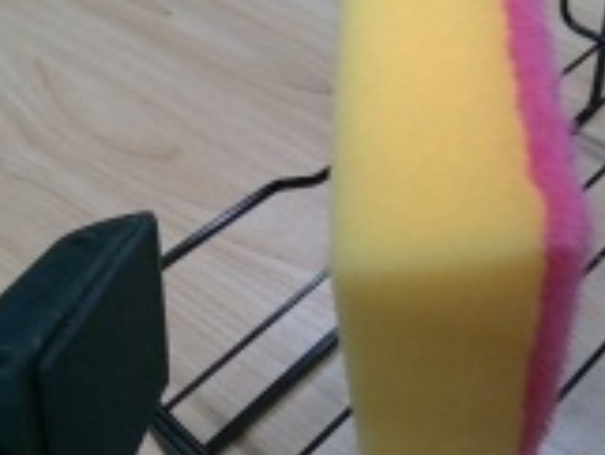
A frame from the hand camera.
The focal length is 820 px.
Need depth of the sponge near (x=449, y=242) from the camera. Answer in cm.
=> 8.9
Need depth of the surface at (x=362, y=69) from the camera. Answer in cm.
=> 10.9
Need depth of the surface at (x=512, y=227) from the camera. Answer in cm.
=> 8.7
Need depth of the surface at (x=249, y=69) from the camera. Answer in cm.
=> 34.6
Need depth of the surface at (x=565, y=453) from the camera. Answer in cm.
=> 21.7
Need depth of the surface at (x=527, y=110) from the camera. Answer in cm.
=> 9.8
